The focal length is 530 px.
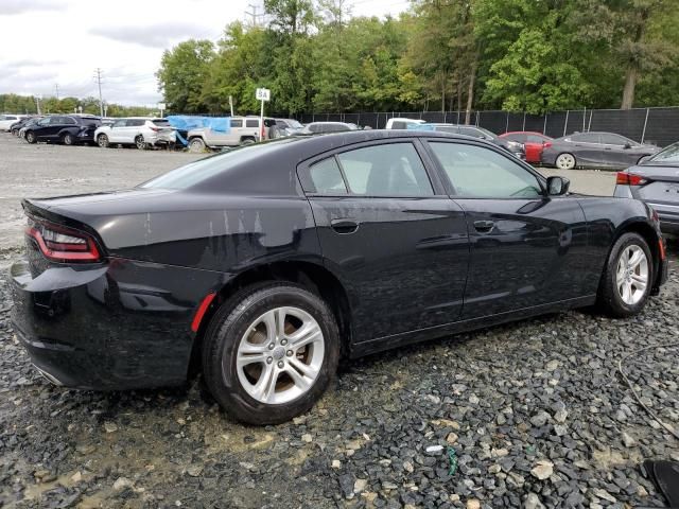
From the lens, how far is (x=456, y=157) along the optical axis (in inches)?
136

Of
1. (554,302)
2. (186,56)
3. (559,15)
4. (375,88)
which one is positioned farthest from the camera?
(186,56)

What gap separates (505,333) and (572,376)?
0.71m

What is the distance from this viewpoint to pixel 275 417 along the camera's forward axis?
2650mm

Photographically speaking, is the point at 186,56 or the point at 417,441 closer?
the point at 417,441

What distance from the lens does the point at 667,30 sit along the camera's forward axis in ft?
102

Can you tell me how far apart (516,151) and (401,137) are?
735 inches

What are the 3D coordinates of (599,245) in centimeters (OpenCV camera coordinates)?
(194, -7, 395)

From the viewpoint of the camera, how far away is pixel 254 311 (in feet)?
8.29

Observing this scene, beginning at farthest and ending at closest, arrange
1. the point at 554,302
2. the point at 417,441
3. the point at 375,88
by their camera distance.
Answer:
the point at 375,88 → the point at 554,302 → the point at 417,441

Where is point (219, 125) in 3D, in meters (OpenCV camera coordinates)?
(-6.25, -6.69, 27.53)

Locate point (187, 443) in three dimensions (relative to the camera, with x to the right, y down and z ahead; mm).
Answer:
(-726, 903, 2527)

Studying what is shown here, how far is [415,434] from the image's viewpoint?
2.62m

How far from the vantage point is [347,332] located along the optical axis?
9.68 feet

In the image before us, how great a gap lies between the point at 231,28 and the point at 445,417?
7097 centimetres

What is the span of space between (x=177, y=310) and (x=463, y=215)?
175cm

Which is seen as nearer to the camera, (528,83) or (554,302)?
(554,302)

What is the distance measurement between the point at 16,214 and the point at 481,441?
28.1 feet

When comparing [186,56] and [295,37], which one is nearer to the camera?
[295,37]

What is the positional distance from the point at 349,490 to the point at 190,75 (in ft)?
274

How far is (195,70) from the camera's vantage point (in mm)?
77438

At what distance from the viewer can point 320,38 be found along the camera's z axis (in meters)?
51.3

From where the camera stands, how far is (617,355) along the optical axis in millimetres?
3545
